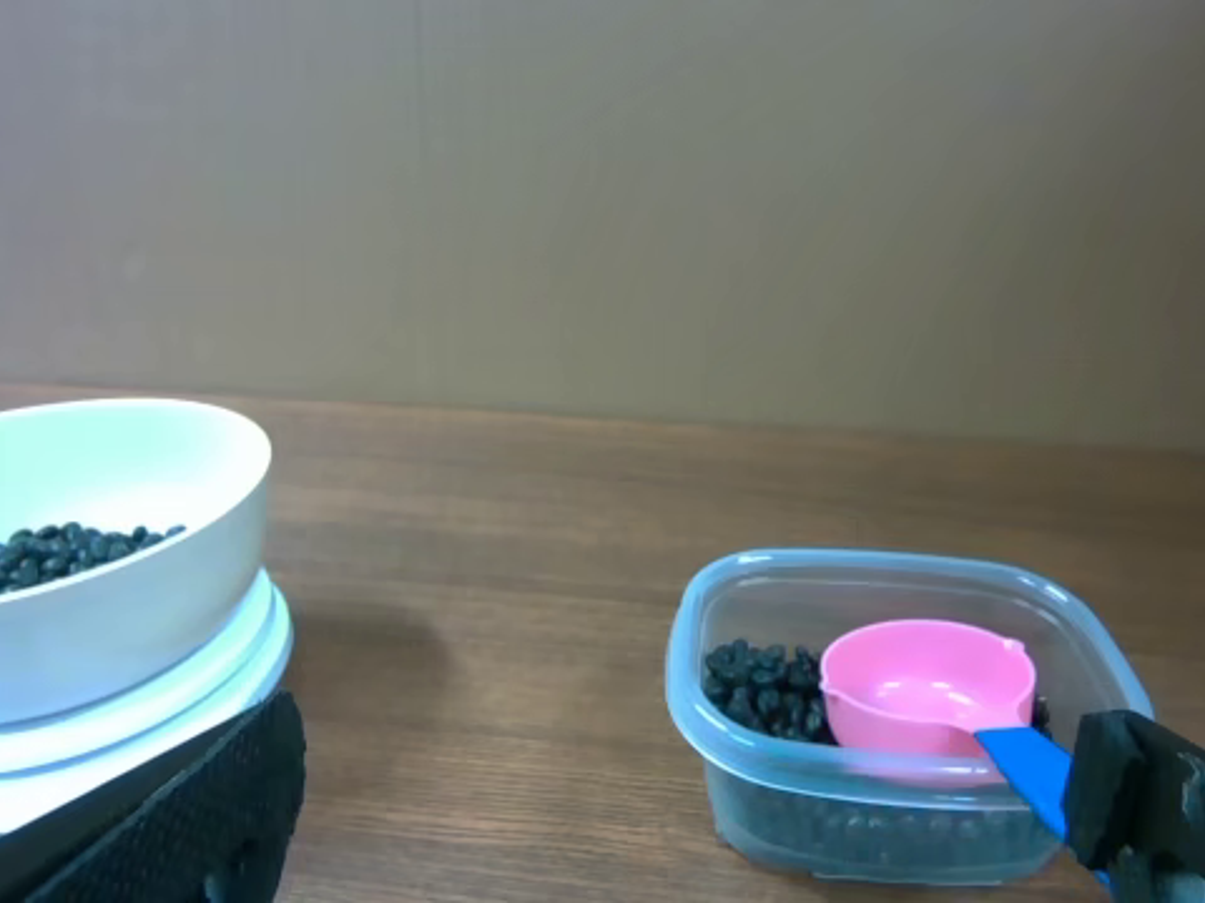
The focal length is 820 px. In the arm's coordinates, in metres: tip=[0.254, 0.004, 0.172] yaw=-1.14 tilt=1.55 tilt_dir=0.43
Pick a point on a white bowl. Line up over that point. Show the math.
White bowl: at (124, 462)
Where the gripper would land: below the picture
Gap right in the picture ~ -0.266 m
Gap up in the picture ~ 0.265 m
Picture right, in the arm's axes = (cos(yaw), sin(yaw)) = (cos(-1.14), sin(-1.14)) = (0.418, -0.909)
Picture up, in the arm's axes = (-sin(yaw), cos(yaw)) = (0.909, 0.418)
Move = gap right * picture right + gap up * picture up = -0.266 * (0.418, -0.909) + 0.265 * (0.909, 0.418) = (0.130, 0.353) m
Goal = tip + move = (0.254, 0.004) + (0.130, 0.353) = (0.384, 0.357) m
Length of the move = sqrt(0.130**2 + 0.353**2) = 0.376 m
Lined up to begin with (within 0.02 m)? 0.376 >= 0.02, so no
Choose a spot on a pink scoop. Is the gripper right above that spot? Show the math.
Pink scoop: at (927, 681)
Where the gripper would land: below the picture
Gap right in the picture ~ 0.092 m
Gap up in the picture ~ 0.172 m
Picture right, in the arm's axes = (cos(yaw), sin(yaw)) = (cos(-1.14), sin(-1.14)) = (0.418, -0.909)
Picture up, in the arm's axes = (-sin(yaw), cos(yaw)) = (0.909, 0.418)
Move = gap right * picture right + gap up * picture up = 0.092 * (0.418, -0.909) + 0.172 * (0.909, 0.418) = (0.195, -0.012) m
Goal = tip + move = (0.254, 0.004) + (0.195, -0.012) = (0.449, -0.008) m
Length of the move = sqrt(0.195**2 + (-0.012)**2) = 0.195 m
Lined up (within 0.02 m)? 0.195 >= 0.02, so no
